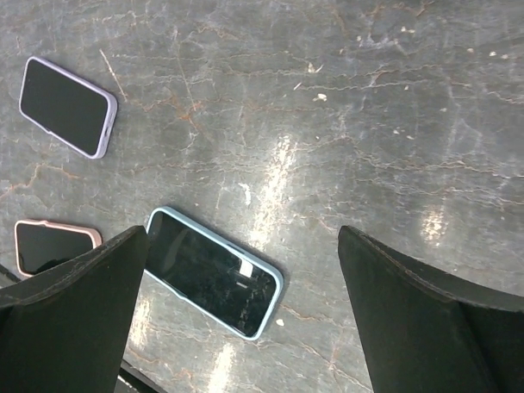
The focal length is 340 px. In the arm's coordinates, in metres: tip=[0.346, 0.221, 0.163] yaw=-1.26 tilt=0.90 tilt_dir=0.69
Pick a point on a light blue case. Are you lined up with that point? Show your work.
Light blue case: at (237, 251)
Where the gripper would land if it went straight down: (319, 202)
Offset right in the image ≈ -0.073 m
Offset up in the image ≈ -0.046 m
Image right, in the arm's axes = (cos(yaw), sin(yaw)) = (cos(-1.26), sin(-1.26)) = (0.306, -0.952)
Image up, in the arm's axes = (-sin(yaw), cos(yaw)) = (0.952, 0.306)
Move = offset right × image right + offset up × image up = -0.073 × (0.306, -0.952) + (-0.046) × (0.952, 0.306) = (-0.066, 0.055) m
Goal = tip + move = (0.346, 0.221) + (-0.066, 0.055) = (0.280, 0.276) m
Length of the move = √((-0.066)² + 0.055²) = 0.086 m
Lined up (within 0.02 m)? 0.086 ≥ 0.02, so no
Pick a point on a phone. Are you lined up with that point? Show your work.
Phone: at (74, 110)
Where the gripper would land if it went straight down: (319, 202)
Offset right in the image ≈ -0.274 m
Offset up in the image ≈ 0.096 m
Image right, in the arm's axes = (cos(yaw), sin(yaw)) = (cos(-1.26), sin(-1.26)) = (0.306, -0.952)
Image up, in the arm's axes = (-sin(yaw), cos(yaw)) = (0.952, 0.306)
Move = offset right × image right + offset up × image up = -0.274 × (0.306, -0.952) + 0.096 × (0.952, 0.306) = (0.008, 0.290) m
Goal = tip + move = (0.346, 0.221) + (0.008, 0.290) = (0.354, 0.511) m
Length of the move = √(0.008² + 0.290²) = 0.290 m
Lined up (within 0.02 m)? 0.290 ≥ 0.02, so no
